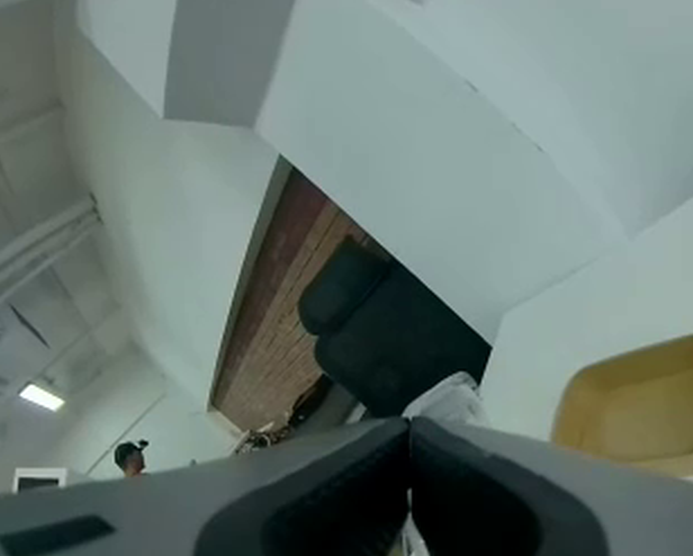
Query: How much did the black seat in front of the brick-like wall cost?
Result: Can't tell its price from the photo.
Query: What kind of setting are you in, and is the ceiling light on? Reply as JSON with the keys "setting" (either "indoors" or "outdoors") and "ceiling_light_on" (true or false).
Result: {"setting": "indoors", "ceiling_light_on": true}
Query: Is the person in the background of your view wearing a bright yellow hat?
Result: No, the headwear is dark.
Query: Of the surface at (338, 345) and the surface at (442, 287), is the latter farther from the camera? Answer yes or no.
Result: No.
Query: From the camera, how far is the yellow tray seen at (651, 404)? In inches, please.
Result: 9.0 inches.
